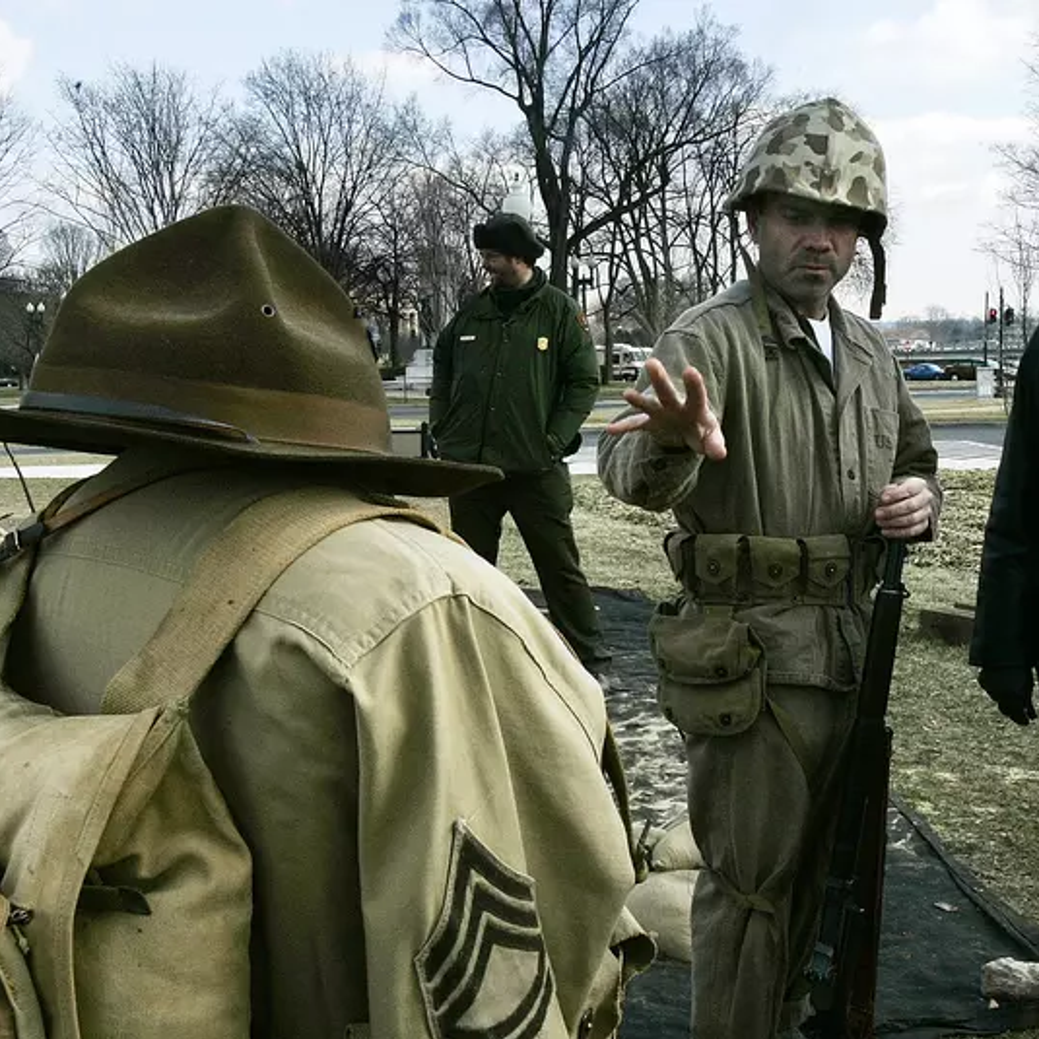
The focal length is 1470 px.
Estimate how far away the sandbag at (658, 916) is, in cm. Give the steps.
Opposite edges: (678, 869), (678, 962)
Actual span ≈ 26.7 cm
Span in pixels = 962 - 869 = 93 px
Depth = focal length * actual span / span in pixels = 1470 * 26.7 / 93 = 422.0 cm
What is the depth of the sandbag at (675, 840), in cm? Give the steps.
Opposite edges: (684, 816), (684, 870)
Actual span ≈ 17.0 cm
Span in pixels = 870 - 816 = 54 px
Depth = focal length * actual span / span in pixels = 1470 * 17.0 / 54 = 462.8 cm
